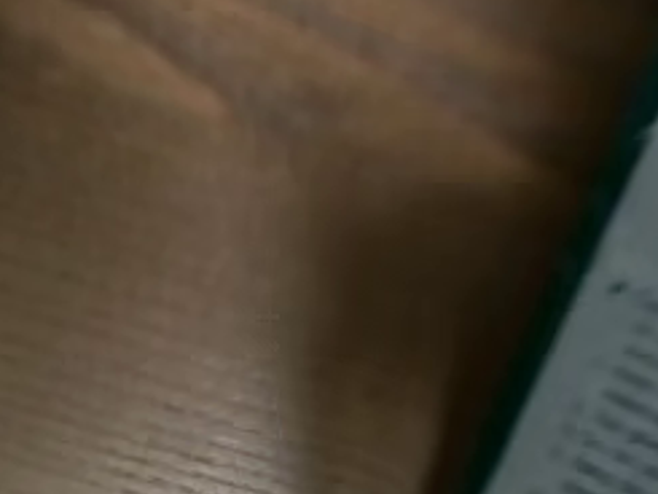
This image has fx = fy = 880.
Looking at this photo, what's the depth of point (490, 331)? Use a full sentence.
Point (490, 331) lies at roughly 14.9 cm from the camera.

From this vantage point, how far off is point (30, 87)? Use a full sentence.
Point (30, 87) sits 16.4 cm from the camera.

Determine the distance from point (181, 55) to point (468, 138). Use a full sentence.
Going straight from point (181, 55) to point (468, 138) covers 5.3 cm.

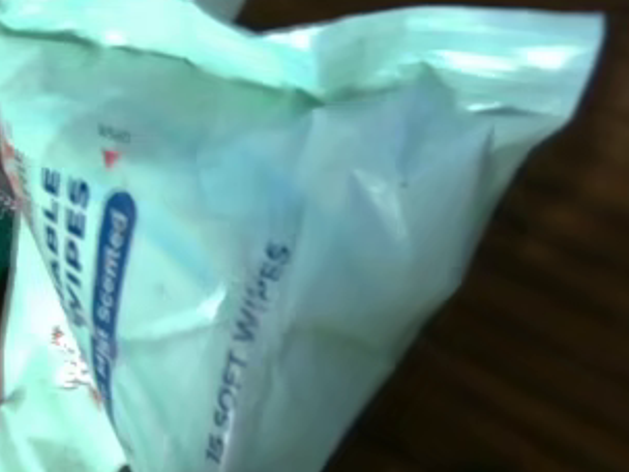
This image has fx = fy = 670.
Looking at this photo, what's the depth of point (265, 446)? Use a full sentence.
Point (265, 446) lies at roughly 7.3 cm from the camera.

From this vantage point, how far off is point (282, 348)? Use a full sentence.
Point (282, 348) sits 7.5 cm from the camera.

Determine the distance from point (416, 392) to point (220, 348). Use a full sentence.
Going straight from point (416, 392) to point (220, 348) covers 4.2 cm.

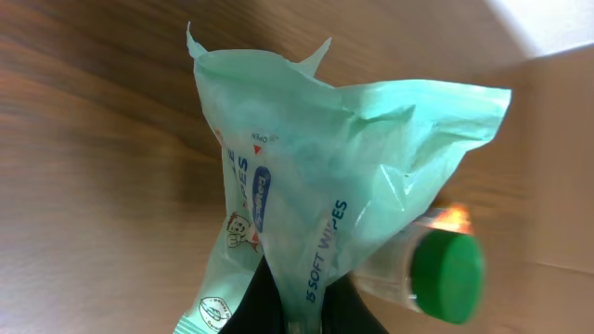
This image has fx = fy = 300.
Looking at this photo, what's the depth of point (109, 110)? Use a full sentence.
Point (109, 110) lies at roughly 16.4 cm from the camera.

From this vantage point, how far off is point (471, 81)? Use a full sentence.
Point (471, 81) sits 41.8 cm from the camera.

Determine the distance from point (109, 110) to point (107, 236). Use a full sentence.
Going straight from point (109, 110) to point (107, 236) covers 6.8 cm.

